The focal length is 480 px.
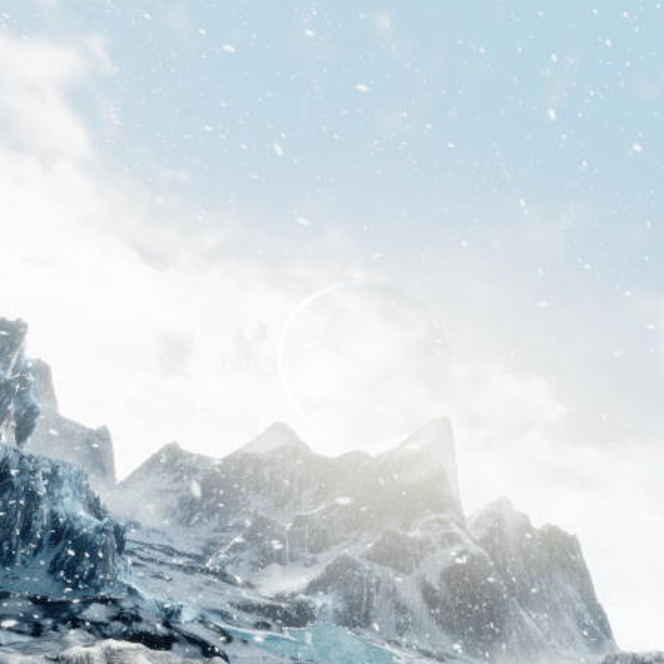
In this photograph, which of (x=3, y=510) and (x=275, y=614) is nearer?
(x=3, y=510)

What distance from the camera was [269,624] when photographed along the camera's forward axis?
26.9m

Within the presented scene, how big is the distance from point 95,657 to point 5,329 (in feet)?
112

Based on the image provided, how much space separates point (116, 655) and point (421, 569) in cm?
4735

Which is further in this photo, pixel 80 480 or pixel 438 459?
pixel 438 459

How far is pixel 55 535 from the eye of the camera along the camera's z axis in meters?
19.4

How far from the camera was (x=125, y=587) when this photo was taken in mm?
19647

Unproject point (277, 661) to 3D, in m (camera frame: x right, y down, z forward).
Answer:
(-2.21, 13.51, 17.98)

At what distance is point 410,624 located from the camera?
41.7 metres

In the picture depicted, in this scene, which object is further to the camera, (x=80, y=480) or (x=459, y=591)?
(x=459, y=591)

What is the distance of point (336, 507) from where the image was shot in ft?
223

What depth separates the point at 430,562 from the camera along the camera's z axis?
51.4 m

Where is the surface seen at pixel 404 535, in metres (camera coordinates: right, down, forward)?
(8.50, 23.96, 52.64)

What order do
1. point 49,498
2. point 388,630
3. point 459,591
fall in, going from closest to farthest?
point 49,498 → point 388,630 → point 459,591

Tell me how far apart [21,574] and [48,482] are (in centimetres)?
453

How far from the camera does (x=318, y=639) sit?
3001cm

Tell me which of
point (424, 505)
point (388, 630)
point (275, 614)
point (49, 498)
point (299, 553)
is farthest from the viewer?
point (424, 505)

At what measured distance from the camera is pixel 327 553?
57950 mm

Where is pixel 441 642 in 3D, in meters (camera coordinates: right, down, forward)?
(10.23, 28.99, 40.92)

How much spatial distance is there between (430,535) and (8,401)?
45678mm

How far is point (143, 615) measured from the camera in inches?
628

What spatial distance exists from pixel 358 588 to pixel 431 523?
20.3m

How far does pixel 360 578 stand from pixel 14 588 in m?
33.8
